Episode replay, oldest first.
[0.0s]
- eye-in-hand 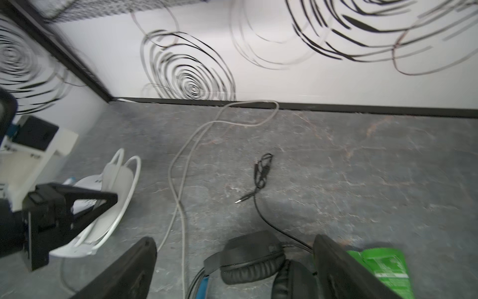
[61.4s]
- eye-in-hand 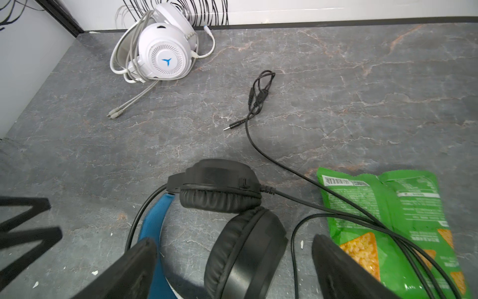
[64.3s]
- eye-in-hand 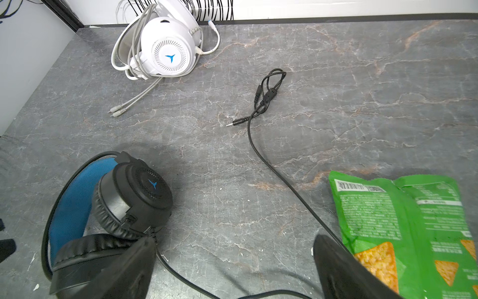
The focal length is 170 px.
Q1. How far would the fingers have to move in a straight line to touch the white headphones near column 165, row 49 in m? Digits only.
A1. 0.328

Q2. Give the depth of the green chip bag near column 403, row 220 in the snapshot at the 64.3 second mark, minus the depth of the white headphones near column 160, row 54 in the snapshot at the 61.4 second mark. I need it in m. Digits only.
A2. -0.150

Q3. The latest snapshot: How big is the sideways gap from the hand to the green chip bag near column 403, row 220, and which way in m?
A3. 0.174 right

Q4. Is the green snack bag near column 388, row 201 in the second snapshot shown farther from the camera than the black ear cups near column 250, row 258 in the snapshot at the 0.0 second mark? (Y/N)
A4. N

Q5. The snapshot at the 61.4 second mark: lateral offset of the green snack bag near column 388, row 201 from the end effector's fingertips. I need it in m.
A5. 0.172 right

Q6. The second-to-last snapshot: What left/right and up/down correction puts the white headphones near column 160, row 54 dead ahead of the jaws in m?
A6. 0.136 left, 0.094 up

